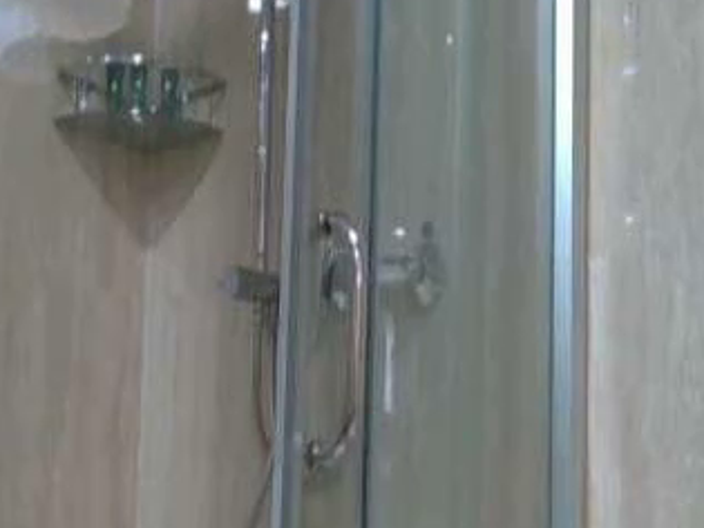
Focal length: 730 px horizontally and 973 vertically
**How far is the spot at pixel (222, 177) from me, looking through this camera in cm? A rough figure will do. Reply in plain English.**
From where the picture was taken, the spot at pixel (222, 177) is about 131 centimetres away.

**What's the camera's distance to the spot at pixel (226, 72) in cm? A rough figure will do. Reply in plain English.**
The spot at pixel (226, 72) has a depth from the camera of 132 centimetres.

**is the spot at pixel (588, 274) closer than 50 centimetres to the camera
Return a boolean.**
False

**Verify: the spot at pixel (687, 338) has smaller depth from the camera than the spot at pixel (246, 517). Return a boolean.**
True

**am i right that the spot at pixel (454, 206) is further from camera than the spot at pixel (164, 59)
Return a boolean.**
False

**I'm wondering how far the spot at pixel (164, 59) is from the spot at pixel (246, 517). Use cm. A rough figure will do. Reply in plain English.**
A straight line from the spot at pixel (246, 517) to the spot at pixel (164, 59) would be 65 centimetres long.

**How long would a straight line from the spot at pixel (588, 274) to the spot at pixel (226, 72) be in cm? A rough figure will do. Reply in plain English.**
The straight-line distance between the spot at pixel (588, 274) and the spot at pixel (226, 72) is 72 centimetres.

